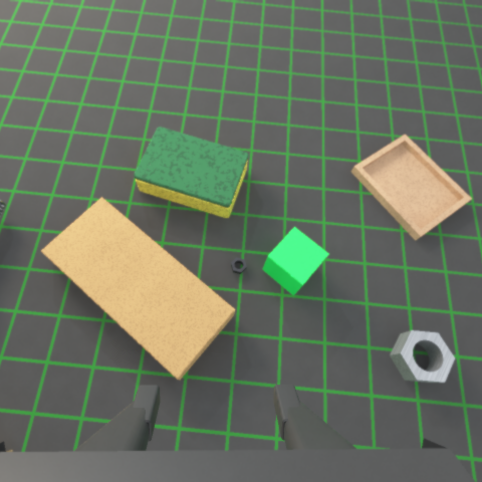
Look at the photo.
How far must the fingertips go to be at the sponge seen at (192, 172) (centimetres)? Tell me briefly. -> Approximately 23.7 cm.
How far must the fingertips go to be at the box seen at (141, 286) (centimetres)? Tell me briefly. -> Approximately 17.4 cm.
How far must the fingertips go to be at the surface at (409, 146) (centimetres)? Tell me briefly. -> Approximately 35.5 cm.
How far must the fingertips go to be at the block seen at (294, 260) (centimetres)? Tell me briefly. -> Approximately 17.8 cm.
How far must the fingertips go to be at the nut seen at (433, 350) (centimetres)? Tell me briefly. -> Approximately 24.4 cm.
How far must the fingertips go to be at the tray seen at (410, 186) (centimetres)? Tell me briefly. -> Approximately 32.4 cm.
